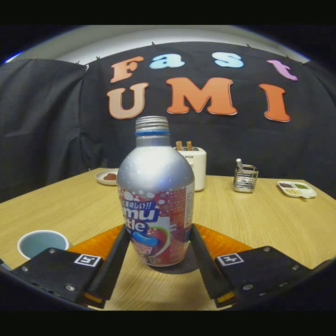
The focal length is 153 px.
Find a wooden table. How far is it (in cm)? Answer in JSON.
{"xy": [272, 224], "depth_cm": 28.9}
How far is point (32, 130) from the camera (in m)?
0.530
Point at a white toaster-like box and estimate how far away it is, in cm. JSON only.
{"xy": [195, 165], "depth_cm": 49.6}
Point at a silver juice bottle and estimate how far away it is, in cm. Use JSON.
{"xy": [156, 196], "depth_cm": 10.4}
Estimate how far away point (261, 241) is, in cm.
24.5
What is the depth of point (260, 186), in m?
0.553
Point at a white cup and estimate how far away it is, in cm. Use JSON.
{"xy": [42, 242], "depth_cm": 15.4}
